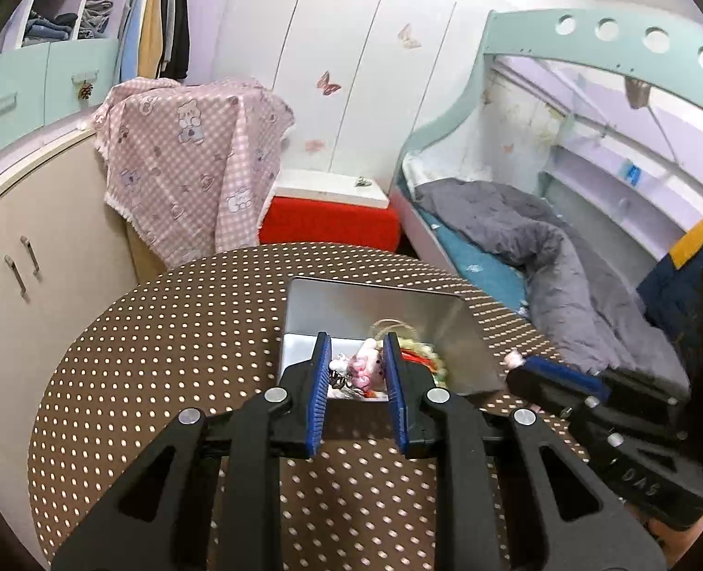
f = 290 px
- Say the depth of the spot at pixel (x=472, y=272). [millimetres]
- I'd say 947 millimetres.
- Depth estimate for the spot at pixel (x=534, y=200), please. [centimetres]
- Approximately 132.6 centimetres.
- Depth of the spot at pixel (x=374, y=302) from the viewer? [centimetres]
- Estimated at 21.3 centimetres.
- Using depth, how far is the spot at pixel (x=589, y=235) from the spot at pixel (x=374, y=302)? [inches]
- approx 72.0 inches
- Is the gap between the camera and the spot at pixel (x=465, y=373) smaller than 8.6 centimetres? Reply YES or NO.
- NO.
